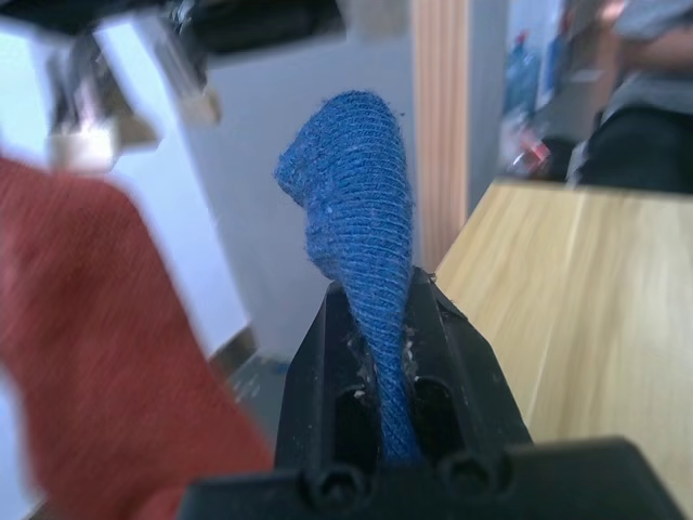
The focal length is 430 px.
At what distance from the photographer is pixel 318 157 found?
0.085m

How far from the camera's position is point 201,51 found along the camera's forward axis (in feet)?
0.477

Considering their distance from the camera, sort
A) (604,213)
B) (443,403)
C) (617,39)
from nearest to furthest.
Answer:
(443,403) < (604,213) < (617,39)

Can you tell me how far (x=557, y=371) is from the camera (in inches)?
10.48

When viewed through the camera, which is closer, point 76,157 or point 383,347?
point 383,347

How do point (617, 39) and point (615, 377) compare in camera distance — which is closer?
point (615, 377)

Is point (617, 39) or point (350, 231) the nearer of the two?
point (350, 231)

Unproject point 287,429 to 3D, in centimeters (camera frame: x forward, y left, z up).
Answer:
(6.1, 0.9, -2.5)

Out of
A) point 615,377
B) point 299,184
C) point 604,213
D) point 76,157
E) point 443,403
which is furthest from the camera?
point 604,213

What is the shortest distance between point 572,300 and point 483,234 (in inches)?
4.25

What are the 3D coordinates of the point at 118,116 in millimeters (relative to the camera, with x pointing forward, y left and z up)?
(133, 73, 44)

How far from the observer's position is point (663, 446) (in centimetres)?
22.3

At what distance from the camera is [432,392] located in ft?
0.206

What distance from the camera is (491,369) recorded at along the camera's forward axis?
0.217 ft

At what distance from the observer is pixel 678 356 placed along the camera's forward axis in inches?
10.45

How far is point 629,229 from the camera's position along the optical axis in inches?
15.02

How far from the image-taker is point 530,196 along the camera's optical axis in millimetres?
452

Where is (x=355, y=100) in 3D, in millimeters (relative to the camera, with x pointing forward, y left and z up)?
(86, -1, 31)

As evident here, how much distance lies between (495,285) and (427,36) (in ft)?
0.678

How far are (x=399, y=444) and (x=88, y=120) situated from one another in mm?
127

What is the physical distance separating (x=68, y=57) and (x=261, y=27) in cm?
5.8

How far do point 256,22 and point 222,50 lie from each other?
0.016 m

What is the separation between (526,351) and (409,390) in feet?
0.802
